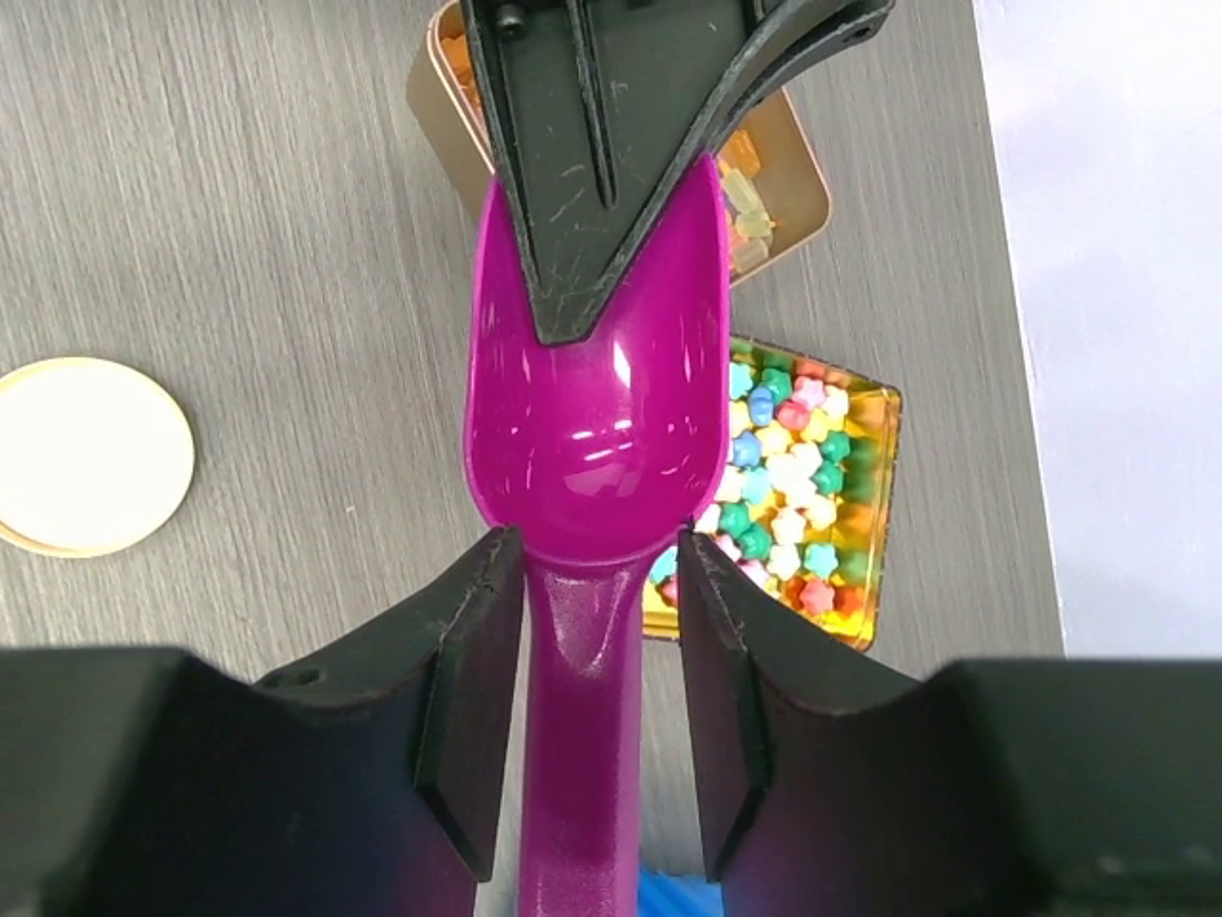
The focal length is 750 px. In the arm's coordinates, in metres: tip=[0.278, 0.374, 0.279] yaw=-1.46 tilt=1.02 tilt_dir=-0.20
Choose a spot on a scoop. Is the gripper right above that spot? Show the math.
Scoop: at (596, 434)
Spot straight below the gripper: (586, 546)
Offset right in the picture ≈ 0.010 m
Offset up in the picture ≈ 0.025 m
Picture right, in the arm's axes = (cos(yaw), sin(yaw)) = (cos(-1.46), sin(-1.46)) = (0.111, -0.994)
Picture up, in the arm's axes = (-sin(yaw), cos(yaw)) = (0.994, 0.111)
Move = offset right × picture right + offset up × picture up = 0.010 × (0.111, -0.994) + 0.025 × (0.994, 0.111) = (0.026, -0.007) m
New position = tip + move = (0.278, 0.374) + (0.026, -0.007) = (0.304, 0.367) m
Distance to move = √(0.026² + (-0.007)²) = 0.027 m
Lined up (within 0.02 m)? 0.027 ≥ 0.02, so no
